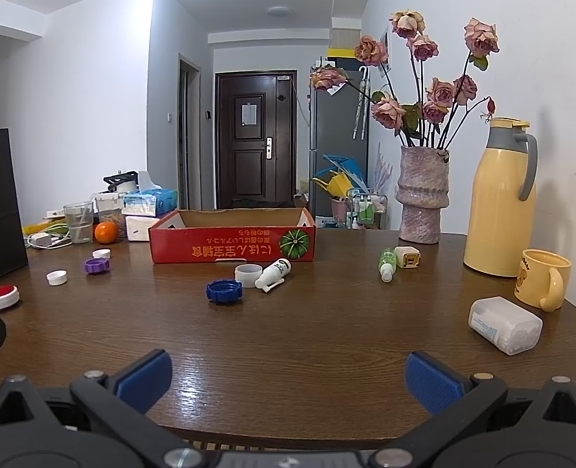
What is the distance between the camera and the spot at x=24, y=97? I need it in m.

2.83 meters

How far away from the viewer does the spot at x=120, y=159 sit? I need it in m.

2.94 meters

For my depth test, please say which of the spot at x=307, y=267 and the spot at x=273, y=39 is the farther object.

The spot at x=273, y=39

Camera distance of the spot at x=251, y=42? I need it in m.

4.52 meters

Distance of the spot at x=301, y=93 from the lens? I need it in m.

4.76 meters

